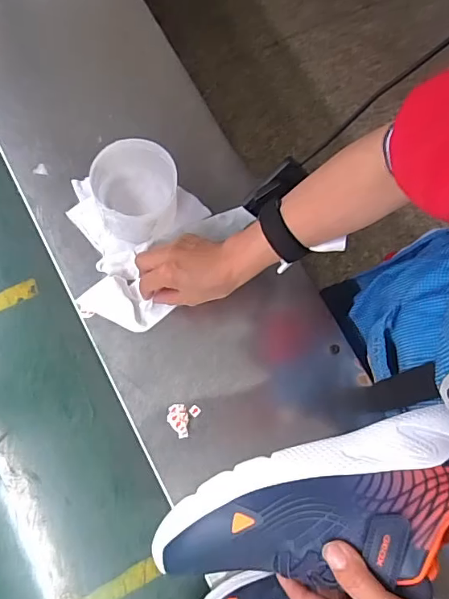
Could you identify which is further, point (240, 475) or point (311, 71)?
point (311, 71)

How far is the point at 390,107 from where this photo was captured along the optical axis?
57.58 inches

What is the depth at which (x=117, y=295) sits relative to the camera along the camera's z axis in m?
0.548

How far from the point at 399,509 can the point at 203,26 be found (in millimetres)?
1520

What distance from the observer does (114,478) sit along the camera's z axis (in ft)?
1.745

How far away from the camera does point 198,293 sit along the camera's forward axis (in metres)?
0.489

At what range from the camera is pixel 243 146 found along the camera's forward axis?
4.564 feet

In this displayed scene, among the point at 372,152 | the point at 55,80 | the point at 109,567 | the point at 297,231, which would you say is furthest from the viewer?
the point at 55,80

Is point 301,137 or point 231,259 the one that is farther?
point 301,137

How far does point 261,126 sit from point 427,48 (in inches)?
23.70

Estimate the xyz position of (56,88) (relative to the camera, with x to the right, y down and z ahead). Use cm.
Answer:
(-22.0, -27.5, 61.8)

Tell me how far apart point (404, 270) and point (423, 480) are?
0.829 ft

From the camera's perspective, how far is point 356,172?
38.6cm

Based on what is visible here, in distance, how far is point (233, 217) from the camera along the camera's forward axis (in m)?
0.583

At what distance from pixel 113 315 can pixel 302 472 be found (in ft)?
0.973

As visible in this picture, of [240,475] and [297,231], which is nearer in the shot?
[240,475]

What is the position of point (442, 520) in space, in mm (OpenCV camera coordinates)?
(144, 146, 312)

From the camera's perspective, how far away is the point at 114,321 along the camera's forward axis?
54.5 centimetres

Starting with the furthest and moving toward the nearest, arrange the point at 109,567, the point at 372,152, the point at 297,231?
the point at 109,567 → the point at 297,231 → the point at 372,152

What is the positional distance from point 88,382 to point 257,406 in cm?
19.9

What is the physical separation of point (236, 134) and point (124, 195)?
938 millimetres

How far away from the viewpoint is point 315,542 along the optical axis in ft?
1.067

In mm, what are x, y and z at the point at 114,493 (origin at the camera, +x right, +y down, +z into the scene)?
(-123, 217, 526)
